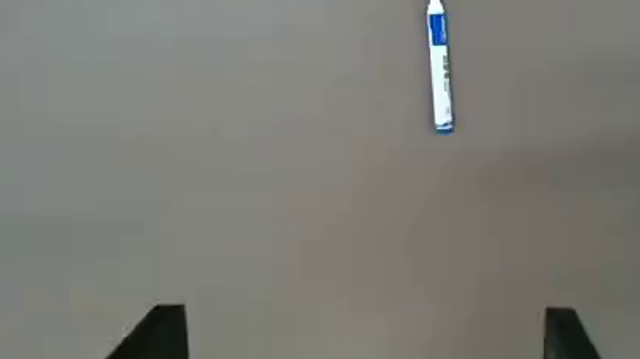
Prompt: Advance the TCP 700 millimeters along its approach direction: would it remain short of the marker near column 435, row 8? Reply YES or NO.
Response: NO.

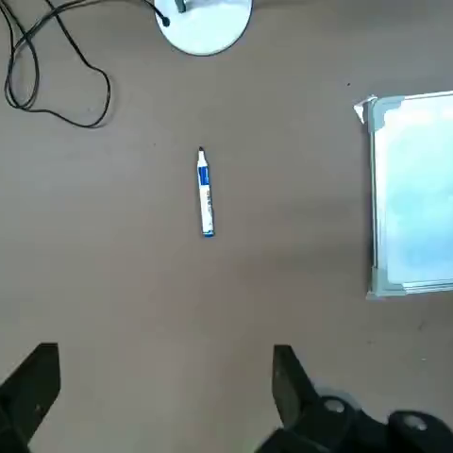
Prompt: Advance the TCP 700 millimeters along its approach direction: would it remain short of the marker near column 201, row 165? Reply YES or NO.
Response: NO.

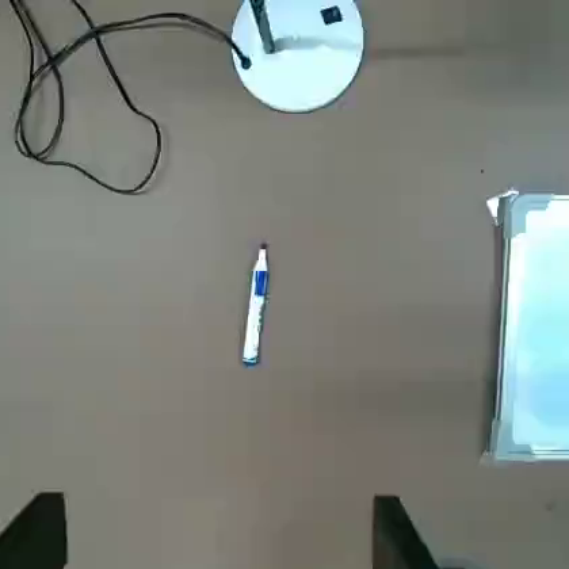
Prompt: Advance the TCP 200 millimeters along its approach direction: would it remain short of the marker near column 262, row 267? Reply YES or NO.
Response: YES.

